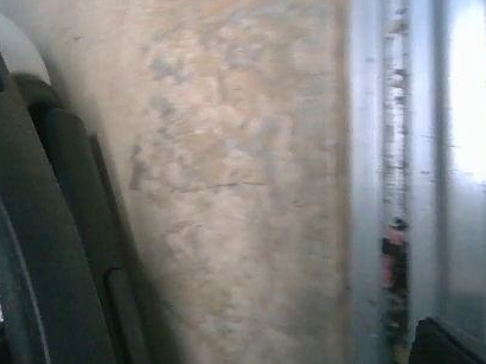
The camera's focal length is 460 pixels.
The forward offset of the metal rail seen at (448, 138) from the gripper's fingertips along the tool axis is 34mm.
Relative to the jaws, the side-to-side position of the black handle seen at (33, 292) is 36mm to the left.
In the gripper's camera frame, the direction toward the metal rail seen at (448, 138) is up.
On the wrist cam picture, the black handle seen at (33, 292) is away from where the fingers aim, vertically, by 13mm up.
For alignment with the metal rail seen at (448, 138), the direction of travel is right.
